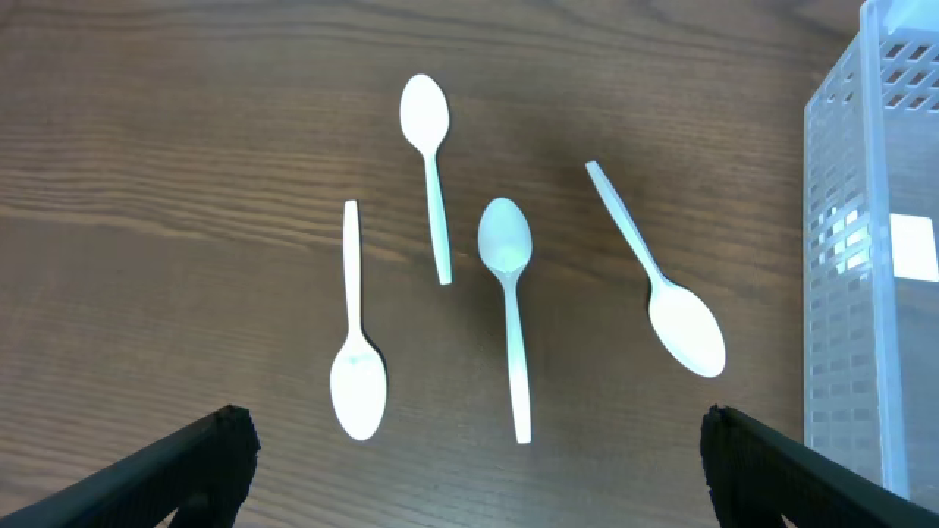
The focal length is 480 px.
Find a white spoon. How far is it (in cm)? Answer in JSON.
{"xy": [357, 374], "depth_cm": 31.7}
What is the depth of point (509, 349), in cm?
31.4
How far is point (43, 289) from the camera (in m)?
0.364
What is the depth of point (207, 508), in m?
0.084
